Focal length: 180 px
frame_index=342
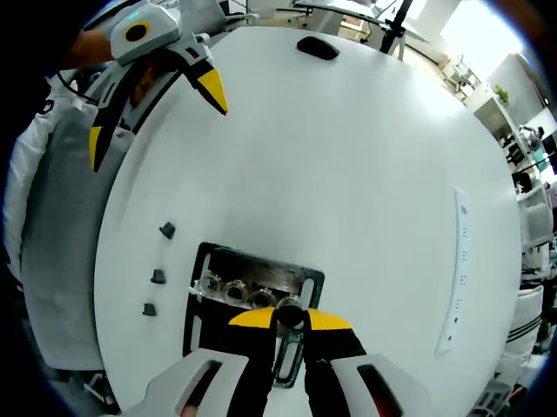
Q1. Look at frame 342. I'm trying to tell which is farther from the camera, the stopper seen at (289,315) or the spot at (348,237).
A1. spot at (348,237)

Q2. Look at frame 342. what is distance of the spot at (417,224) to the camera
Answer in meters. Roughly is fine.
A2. 0.21

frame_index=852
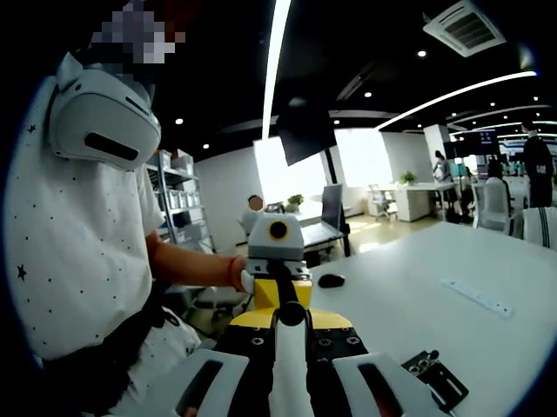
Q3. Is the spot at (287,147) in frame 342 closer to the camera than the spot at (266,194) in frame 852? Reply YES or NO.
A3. YES

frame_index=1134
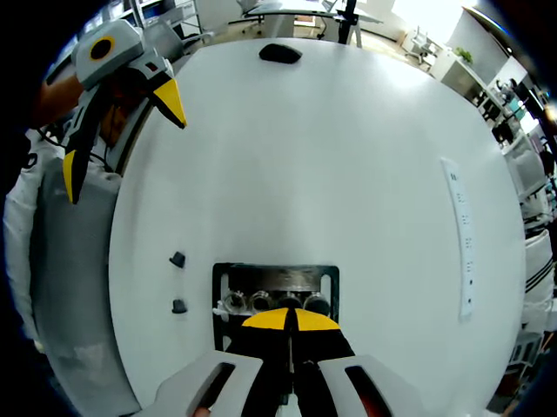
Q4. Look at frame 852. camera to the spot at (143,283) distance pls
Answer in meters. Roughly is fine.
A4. 0.21

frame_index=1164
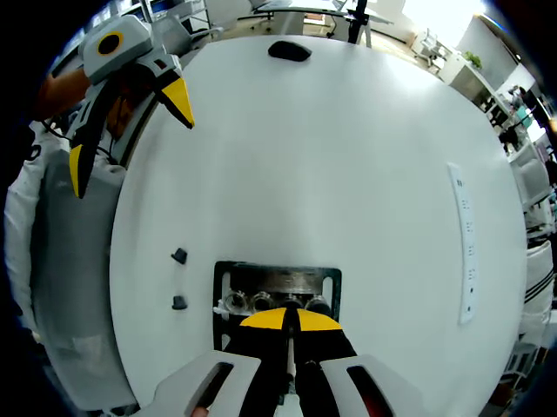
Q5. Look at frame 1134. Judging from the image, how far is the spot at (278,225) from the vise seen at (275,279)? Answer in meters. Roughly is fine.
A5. 0.07

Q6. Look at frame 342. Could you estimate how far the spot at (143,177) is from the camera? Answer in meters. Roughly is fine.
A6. 0.20

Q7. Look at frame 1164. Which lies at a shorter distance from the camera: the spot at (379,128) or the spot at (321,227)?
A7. spot at (321,227)

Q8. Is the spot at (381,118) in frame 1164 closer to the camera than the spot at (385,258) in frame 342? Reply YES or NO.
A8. NO

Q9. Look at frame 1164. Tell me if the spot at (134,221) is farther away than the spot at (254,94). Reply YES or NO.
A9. NO

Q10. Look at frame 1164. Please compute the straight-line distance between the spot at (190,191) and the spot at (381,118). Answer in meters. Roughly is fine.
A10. 0.32

